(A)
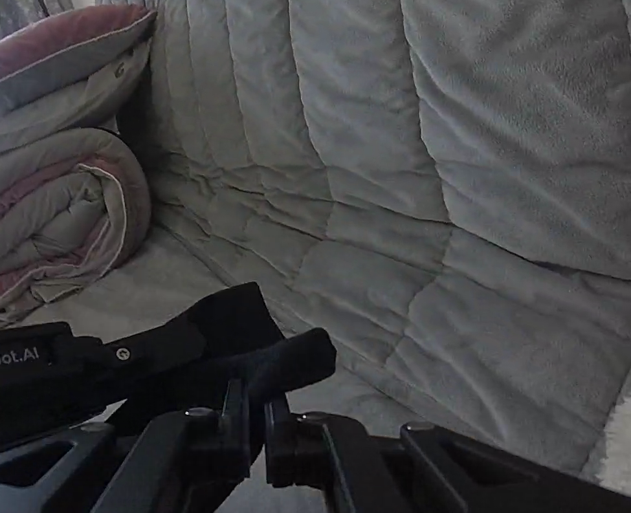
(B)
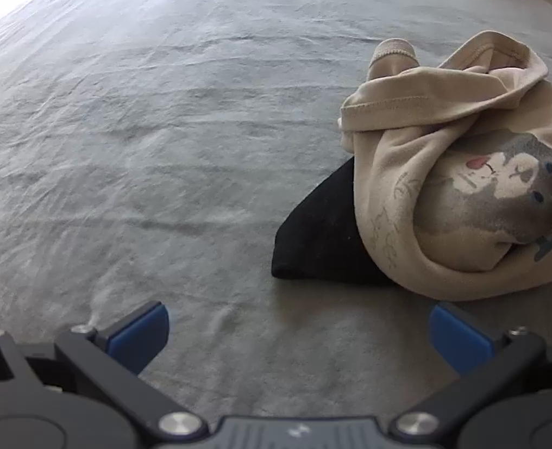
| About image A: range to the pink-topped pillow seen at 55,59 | 67 centimetres. |
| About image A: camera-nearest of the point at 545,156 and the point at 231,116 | The point at 545,156. |
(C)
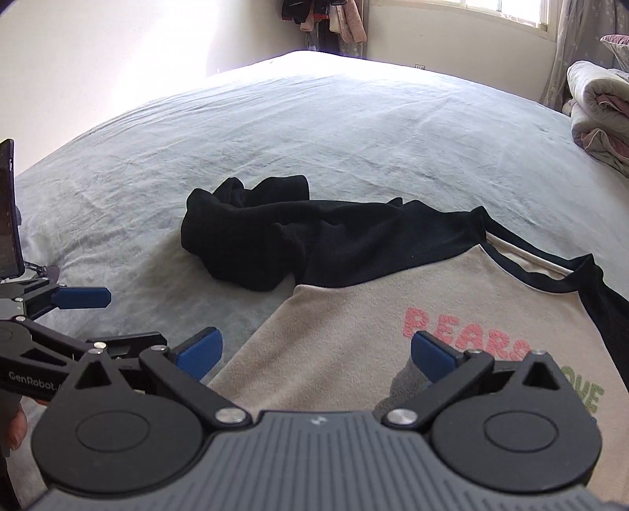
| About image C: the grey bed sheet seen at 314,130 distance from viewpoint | 49 centimetres. |
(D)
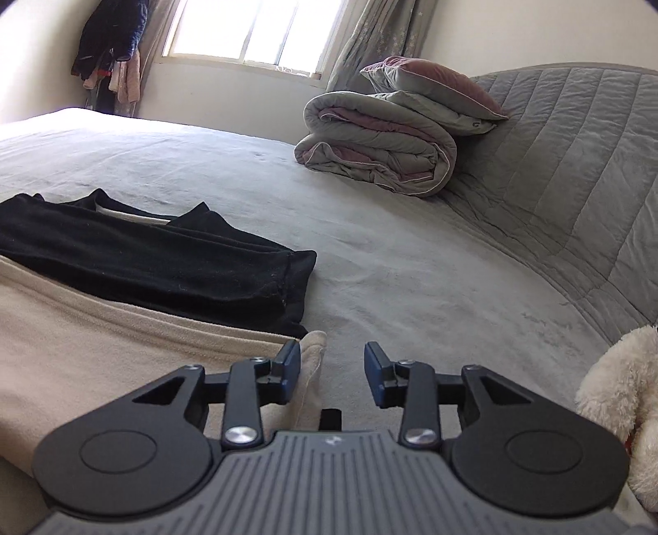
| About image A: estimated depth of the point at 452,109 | 25 centimetres. |
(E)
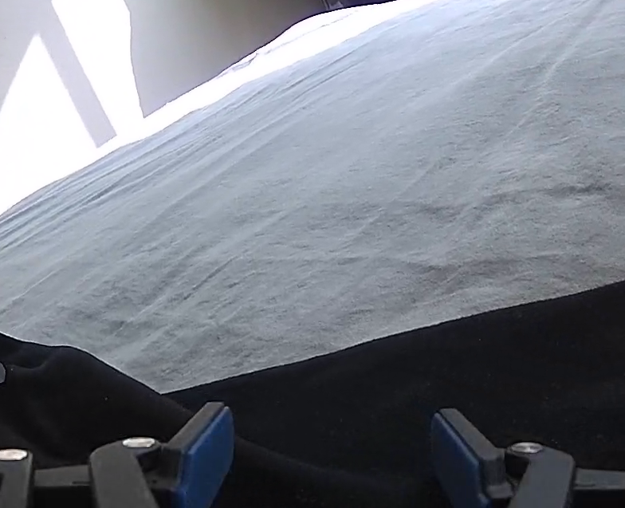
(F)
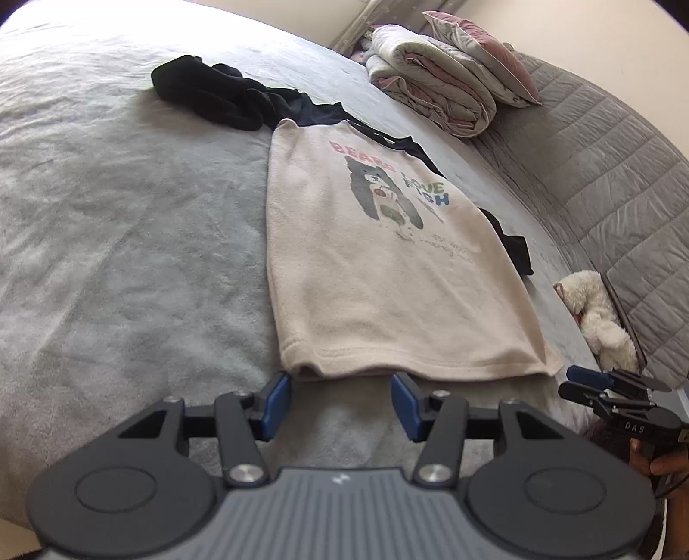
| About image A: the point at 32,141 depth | 70 centimetres. |
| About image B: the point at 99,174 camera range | 33 centimetres. |
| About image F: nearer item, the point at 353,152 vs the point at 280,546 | The point at 280,546. |
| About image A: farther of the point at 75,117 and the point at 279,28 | The point at 75,117. |
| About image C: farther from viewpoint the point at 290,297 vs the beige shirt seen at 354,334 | The point at 290,297. |
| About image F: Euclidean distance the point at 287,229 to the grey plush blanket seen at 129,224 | 11 centimetres. |
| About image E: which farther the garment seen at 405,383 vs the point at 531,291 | The point at 531,291. |
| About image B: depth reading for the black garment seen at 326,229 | 25 centimetres. |
